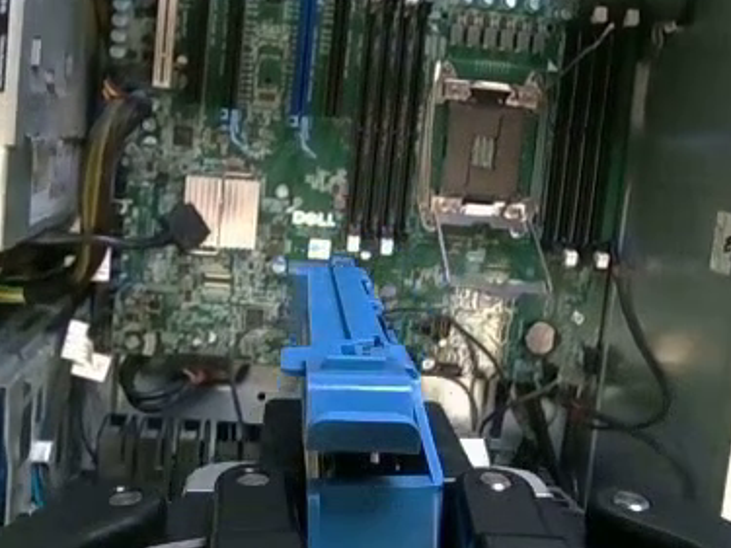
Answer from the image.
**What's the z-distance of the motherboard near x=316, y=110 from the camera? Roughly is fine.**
about 456 mm

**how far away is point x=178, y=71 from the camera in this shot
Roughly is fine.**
about 437 mm

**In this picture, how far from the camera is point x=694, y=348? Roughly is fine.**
about 414 mm

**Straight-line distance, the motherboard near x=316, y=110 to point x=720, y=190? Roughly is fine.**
about 222 mm

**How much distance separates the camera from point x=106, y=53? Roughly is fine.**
about 430 mm

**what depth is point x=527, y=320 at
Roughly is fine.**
about 506 mm

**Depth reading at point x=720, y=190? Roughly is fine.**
about 398 mm

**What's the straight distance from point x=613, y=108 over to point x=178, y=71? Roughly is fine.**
about 269 mm

